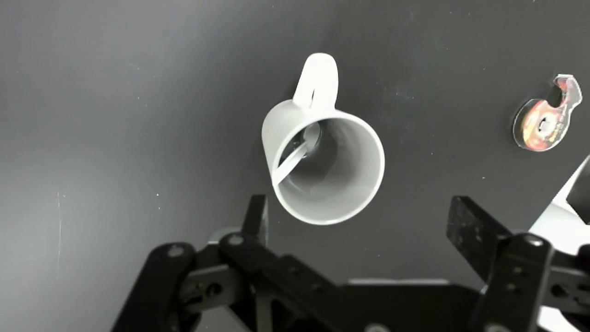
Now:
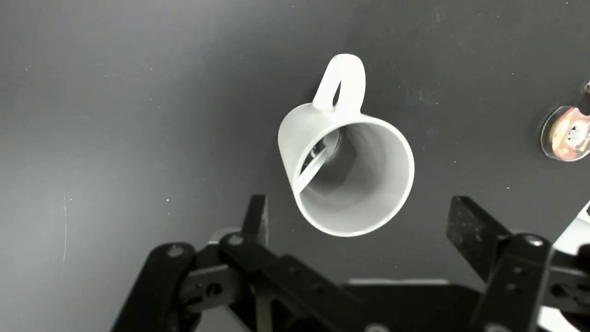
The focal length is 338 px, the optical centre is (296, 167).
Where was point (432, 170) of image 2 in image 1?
[410, 162]
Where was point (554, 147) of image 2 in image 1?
[525, 138]
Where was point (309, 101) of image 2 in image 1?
[290, 98]
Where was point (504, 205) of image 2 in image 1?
[480, 194]
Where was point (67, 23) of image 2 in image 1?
[55, 26]
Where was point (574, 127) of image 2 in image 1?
[544, 119]
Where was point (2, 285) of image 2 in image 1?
out of view
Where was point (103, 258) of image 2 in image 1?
[95, 252]
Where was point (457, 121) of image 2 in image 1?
[432, 115]
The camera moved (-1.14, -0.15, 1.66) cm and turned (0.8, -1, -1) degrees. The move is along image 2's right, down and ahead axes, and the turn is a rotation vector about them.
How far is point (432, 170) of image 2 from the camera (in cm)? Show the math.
Match in image 1: (410, 162)
Lens distortion: small
Without the rotation = (410, 162) rotated by (-0.8, 1, 1) degrees = (417, 169)
Disparity in x = 417 − 432 = -15 px
Pixels from centre = 417 − 296 = 121 px
Depth = (focal length × move right − pixels from centre × move ahead) / disparity = (338 × (-1.14) − 121 × 1.66) / (-15) = (-385.32 − 200.86) / (-15) = -586.18 / (-15) = 39.1 cm
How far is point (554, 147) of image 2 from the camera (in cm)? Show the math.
Match in image 1: (525, 138)
Lens distortion: small
Without the rotation = (525, 138) rotated by (-0.8, 1, 1) degrees = (534, 147)
Disparity in x = 534 − 554 = -20 px
Pixels from centre = 534 − 296 = 238 px
Depth = (focal length × move right − pixels from centre × move ahead) / disparity = (338 × (-1.14) − 238 × 1.66) / (-20) = (-385.32 − 395.08) / (-20) = -780.4 / (-20) = 39.0 cm
